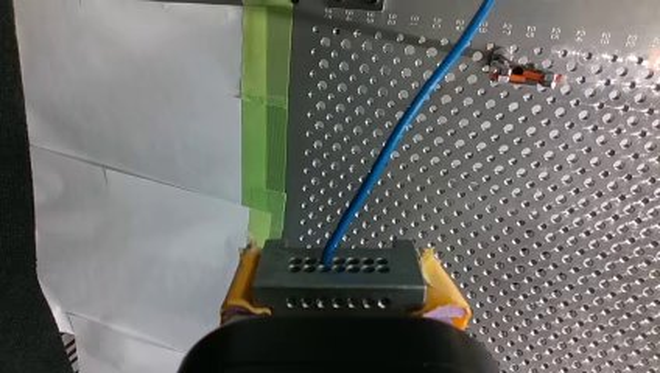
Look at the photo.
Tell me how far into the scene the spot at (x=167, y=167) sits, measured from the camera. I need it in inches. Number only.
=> 21.2
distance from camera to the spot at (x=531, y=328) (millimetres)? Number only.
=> 500
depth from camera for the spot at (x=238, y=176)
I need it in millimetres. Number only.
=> 517
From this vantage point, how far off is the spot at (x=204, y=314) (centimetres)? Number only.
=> 60.4
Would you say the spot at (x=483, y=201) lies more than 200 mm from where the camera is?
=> yes
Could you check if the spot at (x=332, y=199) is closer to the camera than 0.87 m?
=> yes
